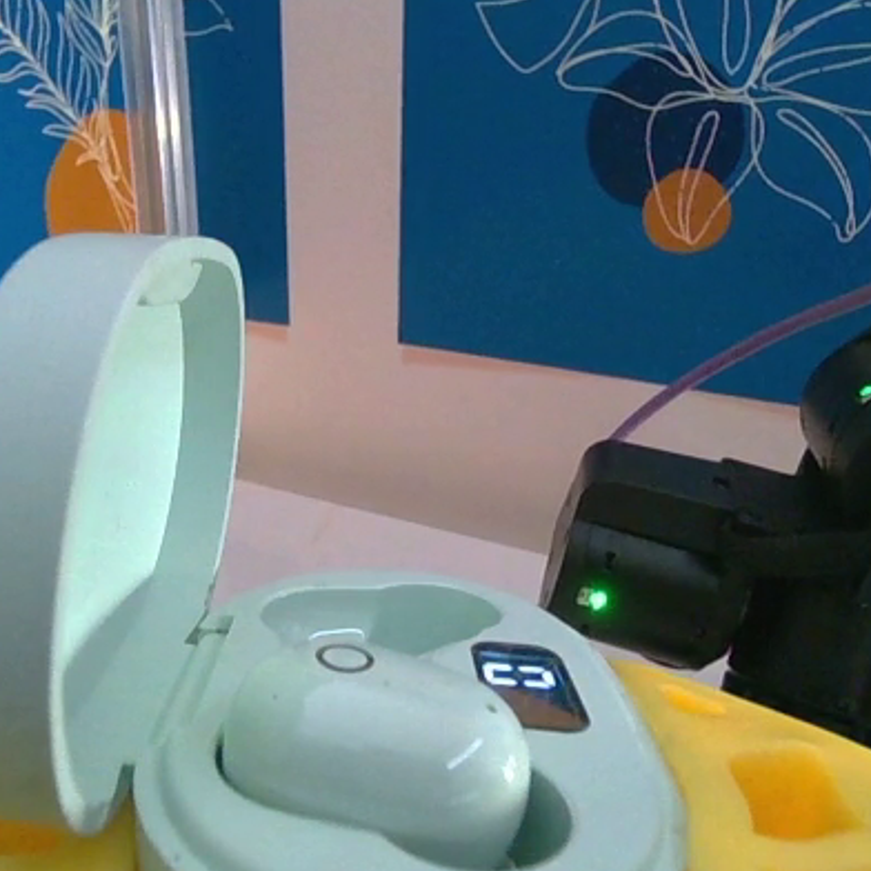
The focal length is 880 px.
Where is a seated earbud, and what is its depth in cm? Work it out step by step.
Pixel: (345, 732)
Edge pixels: (237, 695), (528, 792)
Span in the image = √((528 - 237)² + (792 - 695)²) = 307 px
Actual span ≈ 2.3 cm
Distance from the camera = focal length · actual span / span in the image = 880 · 2.3 / 307 = 6.6 cm
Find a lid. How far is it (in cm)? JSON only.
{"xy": [34, 616], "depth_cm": 5.1}
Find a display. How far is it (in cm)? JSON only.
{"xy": [529, 676], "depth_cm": 7.9}
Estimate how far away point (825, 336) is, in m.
0.614
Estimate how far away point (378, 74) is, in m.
0.699
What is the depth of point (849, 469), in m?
0.260
